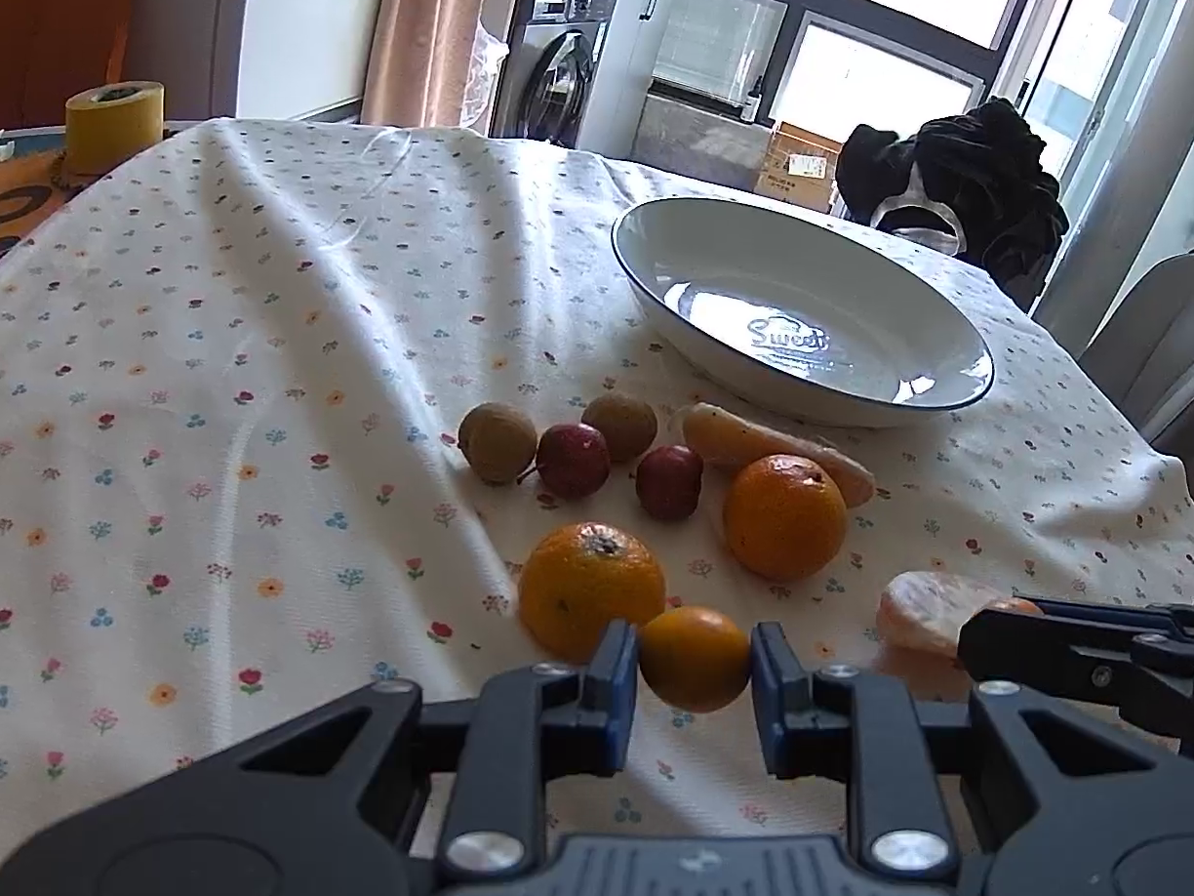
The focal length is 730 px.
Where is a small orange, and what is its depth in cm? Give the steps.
Pixel: (784, 513)
Edges: (784, 455), (784, 581)
Apparent size = 581 - 455 = 126 px
True size ≈ 4.2 cm
Distance from the camera = focal length × true size / apparent size = 730 × 4.2 / 126 = 24.3 cm
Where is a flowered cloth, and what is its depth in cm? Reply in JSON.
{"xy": [205, 509], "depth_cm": 19.3}
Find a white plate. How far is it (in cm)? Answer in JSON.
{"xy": [801, 319], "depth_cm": 40.5}
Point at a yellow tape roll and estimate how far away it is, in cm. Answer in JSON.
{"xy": [123, 126], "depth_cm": 33.9}
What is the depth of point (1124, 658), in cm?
13.7
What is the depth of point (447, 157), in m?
0.479
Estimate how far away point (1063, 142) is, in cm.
180.9
